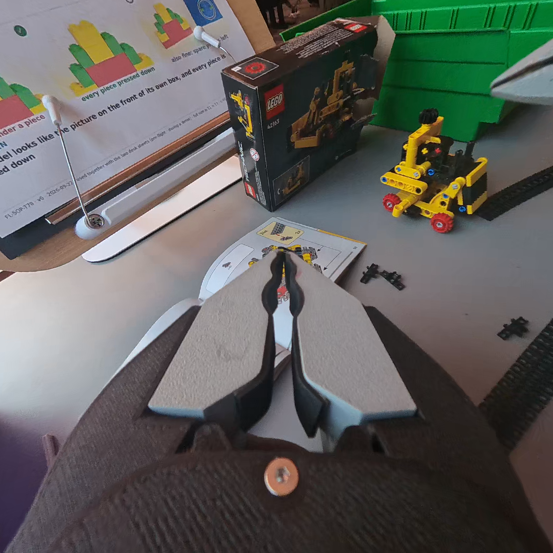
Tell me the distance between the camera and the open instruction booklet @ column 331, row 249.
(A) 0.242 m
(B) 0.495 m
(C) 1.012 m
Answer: A
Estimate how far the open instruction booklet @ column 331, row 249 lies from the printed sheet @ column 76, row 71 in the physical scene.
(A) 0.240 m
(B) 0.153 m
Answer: A
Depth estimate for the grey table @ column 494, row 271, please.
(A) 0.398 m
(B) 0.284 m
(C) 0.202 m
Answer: C
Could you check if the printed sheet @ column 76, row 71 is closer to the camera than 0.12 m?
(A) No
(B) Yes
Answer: A
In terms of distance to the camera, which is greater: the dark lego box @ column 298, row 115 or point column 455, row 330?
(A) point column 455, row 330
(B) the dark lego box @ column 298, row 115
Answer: B
